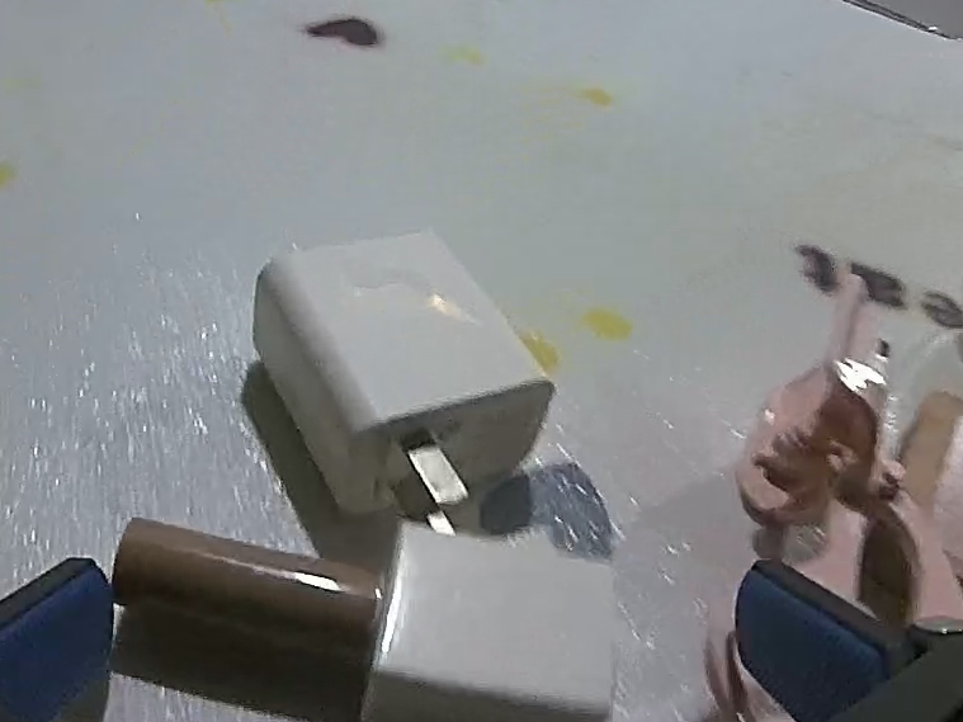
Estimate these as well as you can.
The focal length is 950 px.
- For my lab report, what is the width of the larger white charger at x=396, y=387? Measure in cm.
- The larger white charger at x=396, y=387 is approximately 4.8 cm in width.
- How far back from the lens is the brown cylinder at x=244, y=577? Measure in cm.
- As far as I can tell, the brown cylinder at x=244, y=577 is 15.0 cm from the camera.
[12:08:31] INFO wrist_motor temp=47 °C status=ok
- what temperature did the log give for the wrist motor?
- 47 °c
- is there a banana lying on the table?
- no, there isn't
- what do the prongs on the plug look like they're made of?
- they look like they're made of shiny metal.
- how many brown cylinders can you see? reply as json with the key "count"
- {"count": 1}
